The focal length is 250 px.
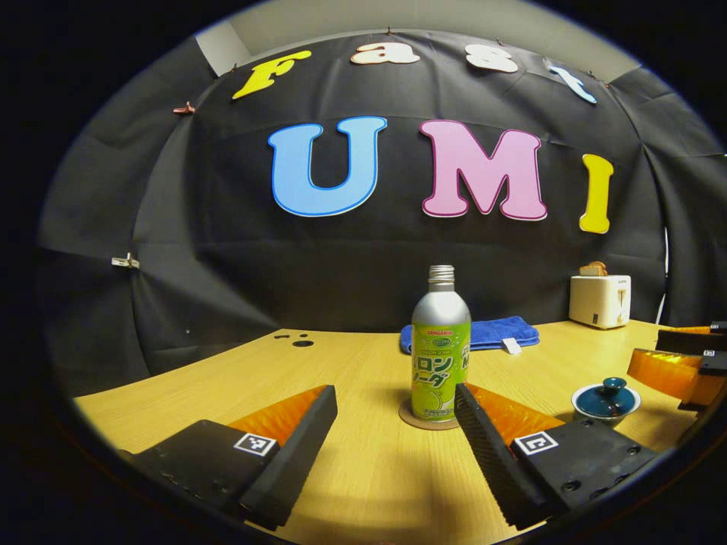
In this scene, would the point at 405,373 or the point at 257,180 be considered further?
the point at 257,180

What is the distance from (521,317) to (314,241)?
25.76 inches

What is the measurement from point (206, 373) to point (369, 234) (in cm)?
52.8

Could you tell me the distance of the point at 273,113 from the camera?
1.825ft

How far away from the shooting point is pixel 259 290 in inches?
26.64

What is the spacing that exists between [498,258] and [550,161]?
0.388 meters

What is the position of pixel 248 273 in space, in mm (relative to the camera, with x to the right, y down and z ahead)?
(-343, 3, 665)

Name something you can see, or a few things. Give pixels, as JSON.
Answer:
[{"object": "water bottle", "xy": [441, 356]}]

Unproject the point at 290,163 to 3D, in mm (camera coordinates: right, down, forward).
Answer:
(-206, -331, 576)

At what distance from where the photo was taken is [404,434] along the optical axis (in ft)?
0.711

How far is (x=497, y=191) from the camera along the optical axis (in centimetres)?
52.2

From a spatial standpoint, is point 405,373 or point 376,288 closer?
point 405,373

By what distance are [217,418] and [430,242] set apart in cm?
60.3

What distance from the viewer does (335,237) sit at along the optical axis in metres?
0.616

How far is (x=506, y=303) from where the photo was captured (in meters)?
0.604

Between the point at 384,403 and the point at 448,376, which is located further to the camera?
the point at 384,403

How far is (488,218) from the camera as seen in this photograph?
551 mm

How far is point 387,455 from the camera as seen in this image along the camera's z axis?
180 millimetres
